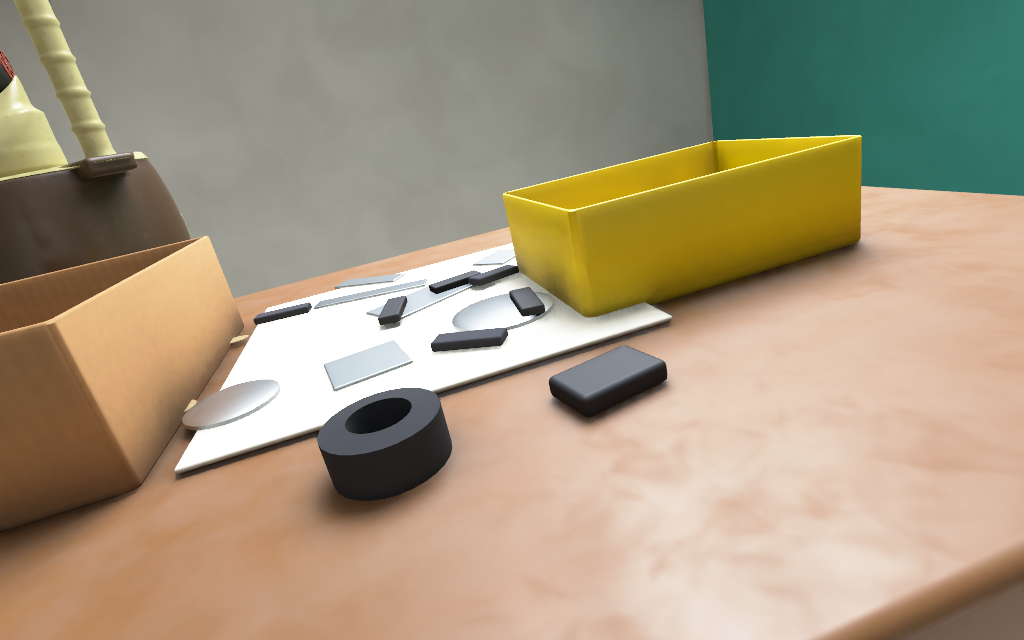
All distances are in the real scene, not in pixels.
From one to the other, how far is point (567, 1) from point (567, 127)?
58.5cm

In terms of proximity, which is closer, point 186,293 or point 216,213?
point 186,293

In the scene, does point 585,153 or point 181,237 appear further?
point 585,153

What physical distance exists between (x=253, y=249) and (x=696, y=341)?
2.663 metres

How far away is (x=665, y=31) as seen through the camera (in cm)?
285.5

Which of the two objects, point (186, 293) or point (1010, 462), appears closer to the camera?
point (1010, 462)

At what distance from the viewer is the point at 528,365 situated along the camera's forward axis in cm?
37.8

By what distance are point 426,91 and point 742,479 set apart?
271.7cm

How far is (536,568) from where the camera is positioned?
0.680ft

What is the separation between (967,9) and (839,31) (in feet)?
1.575

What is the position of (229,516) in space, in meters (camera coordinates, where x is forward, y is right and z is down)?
(0.282, -0.146, 0.101)

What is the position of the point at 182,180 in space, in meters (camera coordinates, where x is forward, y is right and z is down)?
(2.462, -1.486, -0.629)

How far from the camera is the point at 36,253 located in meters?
0.904

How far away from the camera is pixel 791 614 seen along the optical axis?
6.66 inches

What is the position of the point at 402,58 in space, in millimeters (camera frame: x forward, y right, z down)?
(2561, -514, -1227)

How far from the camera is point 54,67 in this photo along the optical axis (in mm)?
886

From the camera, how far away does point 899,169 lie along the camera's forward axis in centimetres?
203.0

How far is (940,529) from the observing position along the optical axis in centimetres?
18.7

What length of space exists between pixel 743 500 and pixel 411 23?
278.4 cm

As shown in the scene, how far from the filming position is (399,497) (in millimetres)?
267

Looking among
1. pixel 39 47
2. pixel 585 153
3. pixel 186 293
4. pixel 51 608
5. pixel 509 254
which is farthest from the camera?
pixel 585 153

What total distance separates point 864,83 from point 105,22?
3.020m

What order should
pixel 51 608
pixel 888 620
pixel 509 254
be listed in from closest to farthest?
pixel 888 620
pixel 51 608
pixel 509 254
